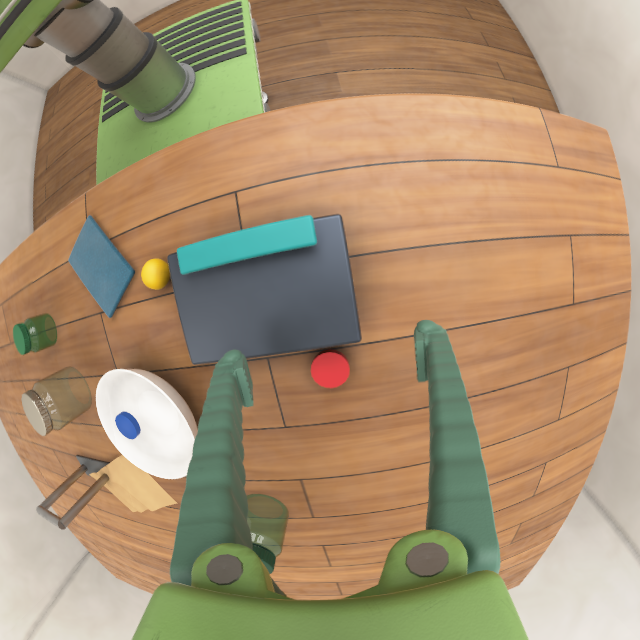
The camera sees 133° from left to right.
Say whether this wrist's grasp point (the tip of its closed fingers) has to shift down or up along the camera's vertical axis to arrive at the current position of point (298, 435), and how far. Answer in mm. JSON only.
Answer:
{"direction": "down", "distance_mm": 122}

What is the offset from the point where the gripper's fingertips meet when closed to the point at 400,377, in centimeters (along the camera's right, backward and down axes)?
(8.8, -8.9, 3.7)

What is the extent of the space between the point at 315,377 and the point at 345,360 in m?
0.04

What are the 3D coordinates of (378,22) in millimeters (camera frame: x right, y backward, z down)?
(290, -770, -1475)

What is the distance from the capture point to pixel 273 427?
34.6 centimetres

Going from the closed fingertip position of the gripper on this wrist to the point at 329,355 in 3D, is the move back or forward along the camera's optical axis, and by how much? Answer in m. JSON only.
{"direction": "forward", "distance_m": 0.073}

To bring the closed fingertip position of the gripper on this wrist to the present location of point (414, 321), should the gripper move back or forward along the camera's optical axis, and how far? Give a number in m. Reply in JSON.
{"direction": "forward", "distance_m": 0.073}

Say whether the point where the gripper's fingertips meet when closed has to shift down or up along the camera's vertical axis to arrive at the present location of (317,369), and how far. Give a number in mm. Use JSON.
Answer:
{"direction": "down", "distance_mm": 24}

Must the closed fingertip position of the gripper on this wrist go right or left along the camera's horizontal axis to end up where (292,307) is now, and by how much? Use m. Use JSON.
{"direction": "left", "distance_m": 0.034}

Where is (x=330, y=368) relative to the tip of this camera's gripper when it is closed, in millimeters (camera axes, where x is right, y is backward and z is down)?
(2, -76, 22)

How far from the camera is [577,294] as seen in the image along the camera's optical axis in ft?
0.92

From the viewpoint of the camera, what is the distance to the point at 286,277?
24.5 centimetres

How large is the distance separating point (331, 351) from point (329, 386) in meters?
0.04

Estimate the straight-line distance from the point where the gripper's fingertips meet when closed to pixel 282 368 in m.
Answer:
0.11

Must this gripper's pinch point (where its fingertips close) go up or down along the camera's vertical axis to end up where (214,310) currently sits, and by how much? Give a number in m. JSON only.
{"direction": "up", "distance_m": 0.041}

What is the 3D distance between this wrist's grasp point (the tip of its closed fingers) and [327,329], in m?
0.03

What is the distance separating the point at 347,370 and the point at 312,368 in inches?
1.56

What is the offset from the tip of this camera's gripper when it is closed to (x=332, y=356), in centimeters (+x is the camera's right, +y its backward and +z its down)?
(0.4, -7.3, 0.8)

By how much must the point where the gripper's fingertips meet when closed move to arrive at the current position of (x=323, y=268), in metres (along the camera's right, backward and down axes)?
(-0.006, -0.010, -0.078)

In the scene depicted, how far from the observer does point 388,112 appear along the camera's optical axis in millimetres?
253
